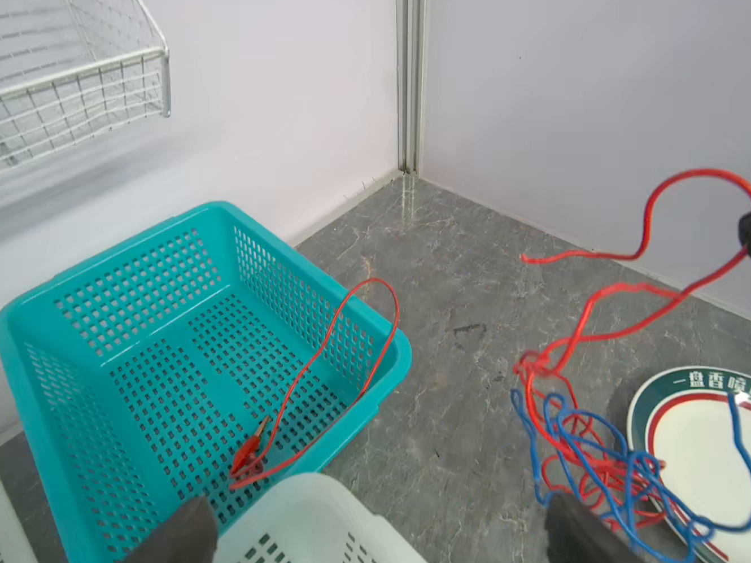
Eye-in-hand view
Query: In this image, how far are the gripper's fingertips from the plate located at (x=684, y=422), in meters? Round it.
Result: 0.41
